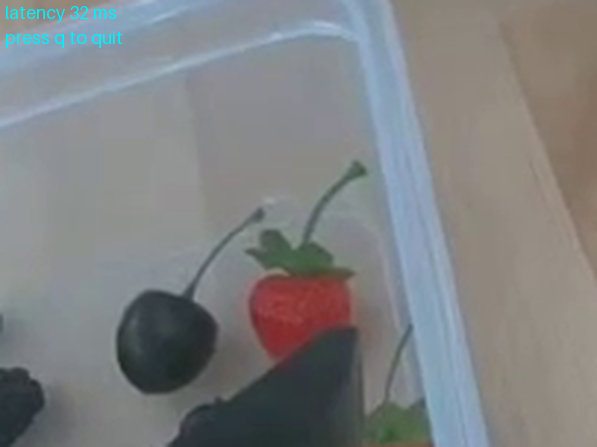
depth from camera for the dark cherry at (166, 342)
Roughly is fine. About 23 cm.
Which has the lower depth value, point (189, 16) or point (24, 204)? That's point (189, 16).
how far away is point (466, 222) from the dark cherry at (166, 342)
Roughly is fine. I'd say 8 cm.
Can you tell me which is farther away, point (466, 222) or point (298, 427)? Point (466, 222) is deeper.
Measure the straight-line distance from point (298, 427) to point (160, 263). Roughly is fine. It's about 19 cm.
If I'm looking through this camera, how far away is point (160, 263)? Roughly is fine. 26 cm, roughly.
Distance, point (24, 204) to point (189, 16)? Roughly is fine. Roughly 8 cm in a straight line.
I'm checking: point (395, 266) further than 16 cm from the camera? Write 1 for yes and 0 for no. 1
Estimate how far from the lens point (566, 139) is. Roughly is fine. Estimated at 24 cm.
